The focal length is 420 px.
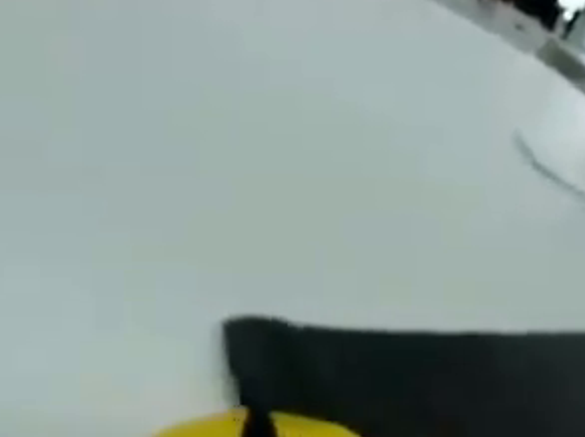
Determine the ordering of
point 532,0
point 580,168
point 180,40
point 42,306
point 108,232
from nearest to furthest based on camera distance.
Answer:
point 42,306
point 108,232
point 180,40
point 580,168
point 532,0

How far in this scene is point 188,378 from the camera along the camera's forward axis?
12.3 centimetres

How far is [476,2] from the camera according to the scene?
1889 millimetres

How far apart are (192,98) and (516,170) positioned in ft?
0.874

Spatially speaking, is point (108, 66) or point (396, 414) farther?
point (108, 66)

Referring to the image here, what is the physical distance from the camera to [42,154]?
16.0 cm

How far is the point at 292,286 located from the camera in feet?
0.532

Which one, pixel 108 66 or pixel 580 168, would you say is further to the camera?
pixel 580 168

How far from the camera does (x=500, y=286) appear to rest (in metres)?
0.211

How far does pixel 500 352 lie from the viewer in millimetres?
177

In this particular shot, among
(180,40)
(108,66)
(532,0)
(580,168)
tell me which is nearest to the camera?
(108,66)

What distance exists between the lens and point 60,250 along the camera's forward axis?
0.443ft

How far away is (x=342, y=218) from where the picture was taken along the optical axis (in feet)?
0.653

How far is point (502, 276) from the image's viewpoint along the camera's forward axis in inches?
8.57

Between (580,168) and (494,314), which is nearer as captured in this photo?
(494,314)

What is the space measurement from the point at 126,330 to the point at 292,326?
0.189 ft

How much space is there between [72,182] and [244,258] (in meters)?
0.077

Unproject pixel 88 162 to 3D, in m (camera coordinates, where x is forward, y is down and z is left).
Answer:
(0.167, -0.025, 0.087)

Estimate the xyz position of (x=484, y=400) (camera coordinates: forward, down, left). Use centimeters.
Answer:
(15.5, 7.5, -8.3)

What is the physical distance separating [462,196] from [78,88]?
235mm

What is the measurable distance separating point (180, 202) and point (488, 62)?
56.9 cm

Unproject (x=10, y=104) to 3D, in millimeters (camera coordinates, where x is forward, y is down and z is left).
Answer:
(173, -59, 139)
